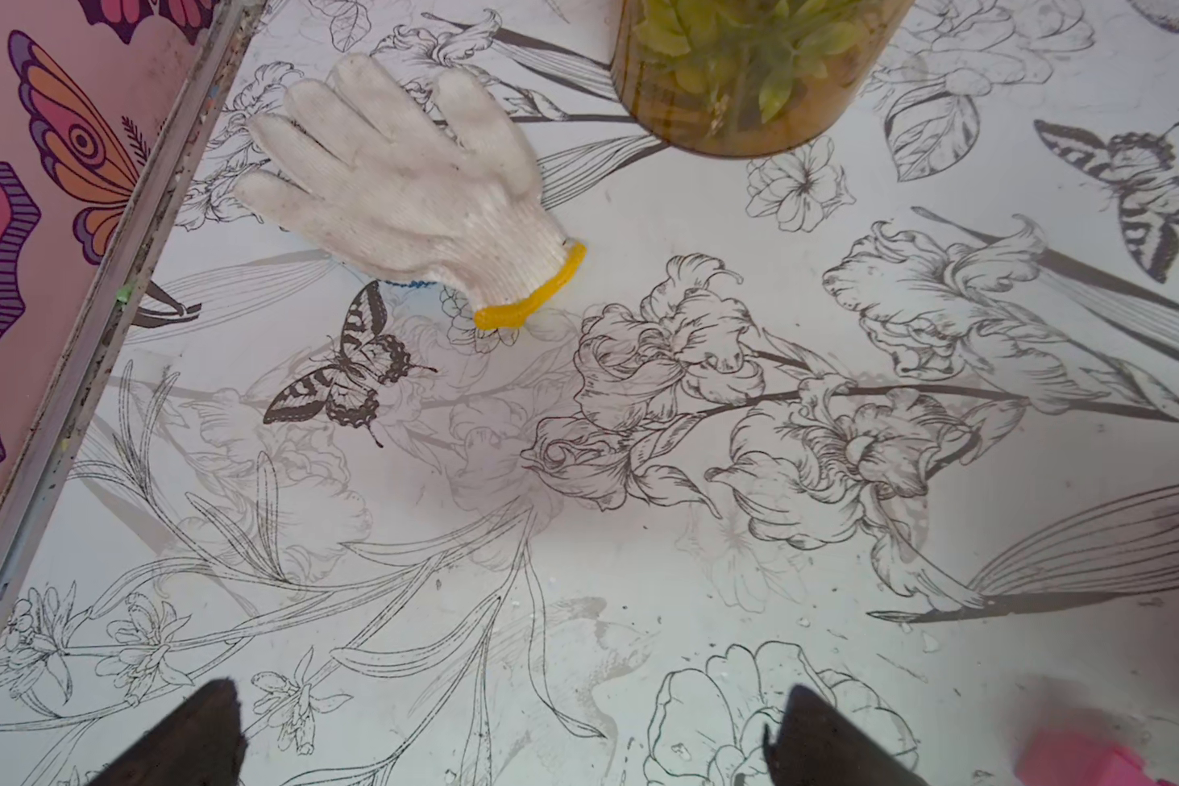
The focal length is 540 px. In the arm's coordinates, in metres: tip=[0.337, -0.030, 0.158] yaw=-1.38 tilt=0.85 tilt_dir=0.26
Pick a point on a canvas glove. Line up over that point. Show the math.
Canvas glove: at (414, 204)
Where the gripper would land: (539, 670)
Error right in the image ~ -0.063 m
Error up in the image ~ 0.223 m
Image right, in the arm's axes = (cos(yaw), sin(yaw)) = (cos(-1.38), sin(-1.38)) = (0.190, -0.982)
Image up, in the arm's axes = (-sin(yaw), cos(yaw)) = (0.982, 0.190)
Move = error right * image right + error up * image up = -0.063 * (0.190, -0.982) + 0.223 * (0.982, 0.190) = (0.207, 0.104) m
Goal = tip + move = (0.337, -0.030) + (0.207, 0.104) = (0.544, 0.074) m
Distance to move = sqrt(0.207**2 + 0.104**2) = 0.232 m
Lined up before moving (within 0.02 m)? 0.232 >= 0.02, so no
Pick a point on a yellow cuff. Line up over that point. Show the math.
Yellow cuff: at (511, 314)
Where the gripper would land: (539, 670)
Error right in the image ~ -0.010 m
Error up in the image ~ 0.151 m
Image right, in the arm's axes = (cos(yaw), sin(yaw)) = (cos(-1.38), sin(-1.38)) = (0.190, -0.982)
Image up, in the arm's axes = (-sin(yaw), cos(yaw)) = (0.982, 0.190)
Move = error right * image right + error up * image up = -0.010 * (0.190, -0.982) + 0.151 * (0.982, 0.190) = (0.146, 0.039) m
Goal = tip + move = (0.337, -0.030) + (0.146, 0.039) = (0.483, 0.009) m
Distance to move = sqrt(0.146**2 + 0.039**2) = 0.151 m
Lined up before moving (within 0.02 m)? 0.151 >= 0.02, so no
